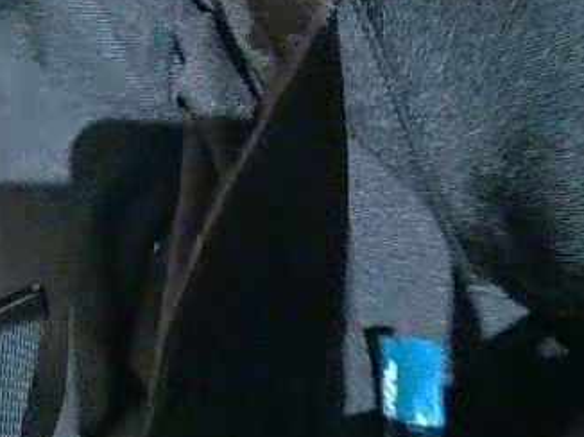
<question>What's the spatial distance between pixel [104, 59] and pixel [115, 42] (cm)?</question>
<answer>about 0.4 centimeters</answer>
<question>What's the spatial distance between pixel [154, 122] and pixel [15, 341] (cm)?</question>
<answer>about 5.5 centimeters</answer>
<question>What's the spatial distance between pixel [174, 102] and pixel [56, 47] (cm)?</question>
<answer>about 2.2 centimeters</answer>
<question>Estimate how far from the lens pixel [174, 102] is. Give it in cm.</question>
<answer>about 12.2 centimeters</answer>
